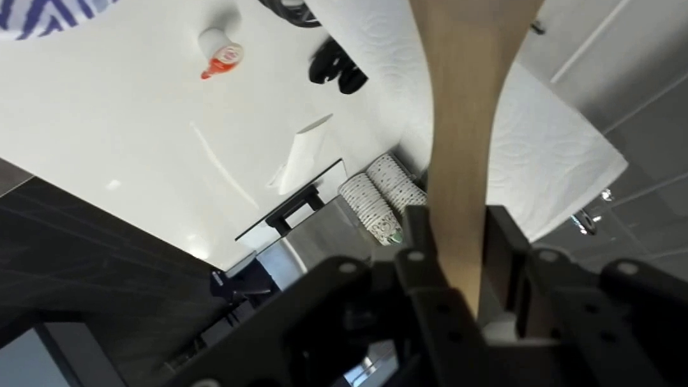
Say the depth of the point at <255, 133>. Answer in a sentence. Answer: The point at <255, 133> sits 679 millimeters from the camera.
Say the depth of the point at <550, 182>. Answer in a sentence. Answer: The point at <550, 182> sits 316 millimeters from the camera.
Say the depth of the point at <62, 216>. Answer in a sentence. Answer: The point at <62, 216> sits 2205 millimeters from the camera.
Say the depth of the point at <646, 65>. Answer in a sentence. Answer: The point at <646, 65> sits 545 millimeters from the camera.
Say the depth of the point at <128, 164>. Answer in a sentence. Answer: The point at <128, 164> sits 541 millimeters from the camera.
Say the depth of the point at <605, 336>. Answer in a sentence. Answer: The point at <605, 336> sits 86 millimeters from the camera.
